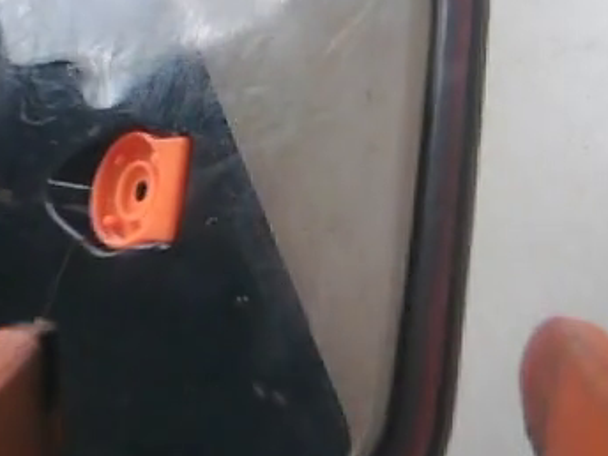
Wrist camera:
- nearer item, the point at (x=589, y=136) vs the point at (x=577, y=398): the point at (x=577, y=398)
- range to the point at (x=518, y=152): 384 mm
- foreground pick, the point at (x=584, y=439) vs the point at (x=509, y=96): the point at (x=584, y=439)
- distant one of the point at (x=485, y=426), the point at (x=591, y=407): the point at (x=485, y=426)
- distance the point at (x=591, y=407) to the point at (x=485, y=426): 276 mm
